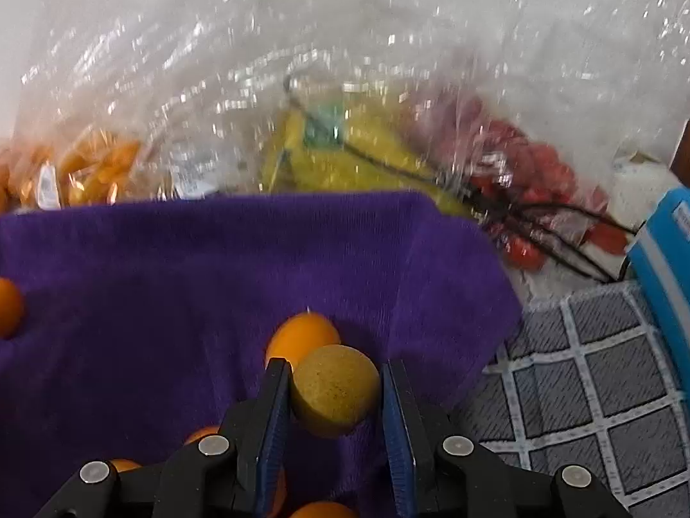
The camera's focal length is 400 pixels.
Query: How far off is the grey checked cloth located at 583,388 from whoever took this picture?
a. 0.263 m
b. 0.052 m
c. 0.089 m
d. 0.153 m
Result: d. 0.153 m
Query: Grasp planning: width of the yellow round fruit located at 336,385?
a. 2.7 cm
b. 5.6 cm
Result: a. 2.7 cm
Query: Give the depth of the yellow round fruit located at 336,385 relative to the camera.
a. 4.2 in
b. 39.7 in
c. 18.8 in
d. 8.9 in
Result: a. 4.2 in
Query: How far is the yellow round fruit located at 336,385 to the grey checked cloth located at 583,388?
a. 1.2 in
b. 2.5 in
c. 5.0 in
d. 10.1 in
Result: c. 5.0 in
